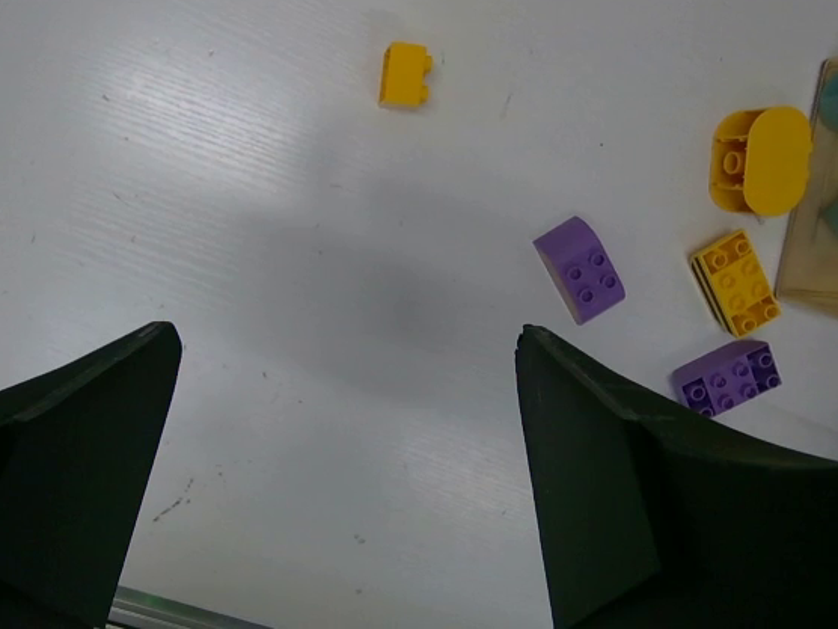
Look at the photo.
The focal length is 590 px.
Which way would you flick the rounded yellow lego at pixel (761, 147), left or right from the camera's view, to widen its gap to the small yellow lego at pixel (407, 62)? Right.
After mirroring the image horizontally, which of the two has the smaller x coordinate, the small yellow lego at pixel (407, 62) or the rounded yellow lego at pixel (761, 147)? The rounded yellow lego.
